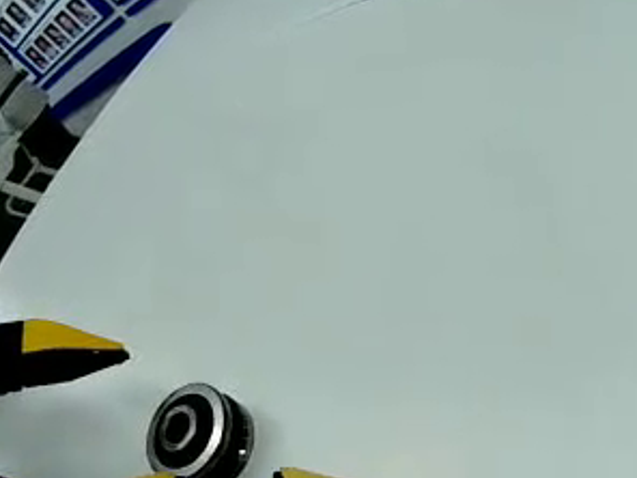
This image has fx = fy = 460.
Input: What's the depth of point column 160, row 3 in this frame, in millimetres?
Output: 2238 millimetres
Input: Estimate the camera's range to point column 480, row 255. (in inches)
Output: 6.4 inches
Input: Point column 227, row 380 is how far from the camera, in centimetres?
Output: 18.7 centimetres
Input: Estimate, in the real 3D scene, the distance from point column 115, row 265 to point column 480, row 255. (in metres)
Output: 0.256 metres
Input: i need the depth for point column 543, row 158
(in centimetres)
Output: 17.3 centimetres
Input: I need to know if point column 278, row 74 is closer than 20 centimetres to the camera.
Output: No
